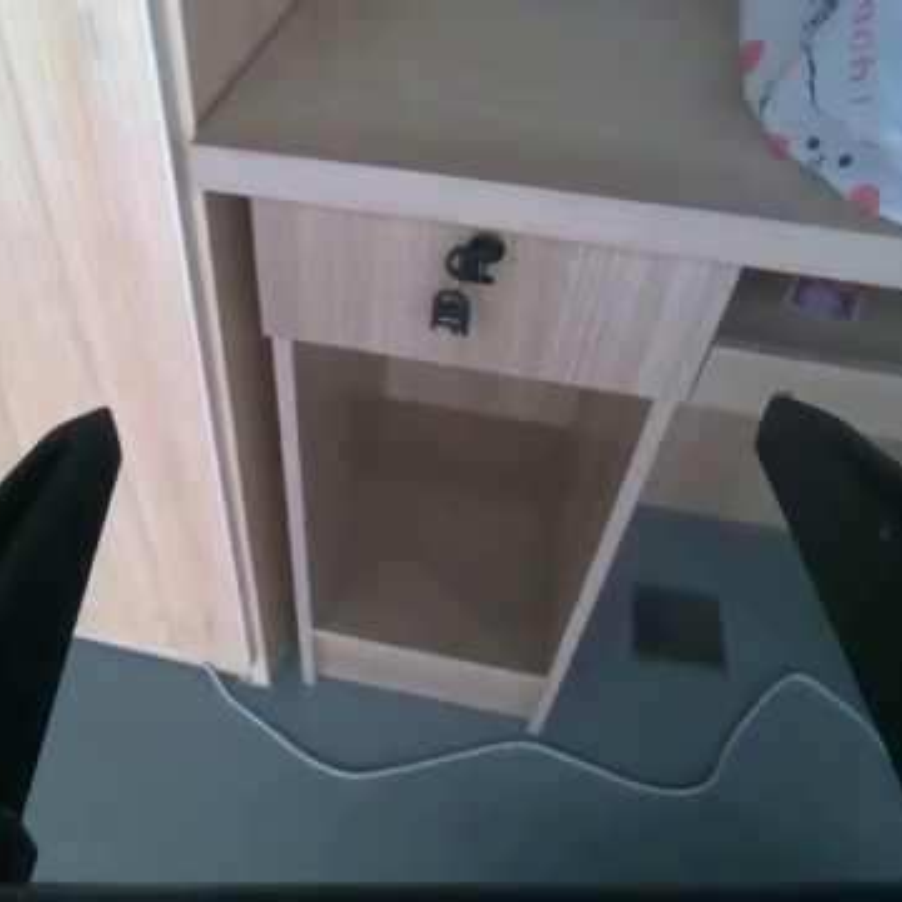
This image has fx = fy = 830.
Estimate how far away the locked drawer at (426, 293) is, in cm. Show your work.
Actual size ≈ 27.4 cm
Edges: (259, 270), (711, 333)
Size in the image = sqrt((711 - 259)^2 + (333 - 270)^2) = 456 px
Distance = focal length * actual size / size in the image = 830 * 27.4 / 456 = 49.9 cm
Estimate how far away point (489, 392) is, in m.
1.016
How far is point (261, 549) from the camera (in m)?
0.764
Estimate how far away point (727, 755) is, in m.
0.916
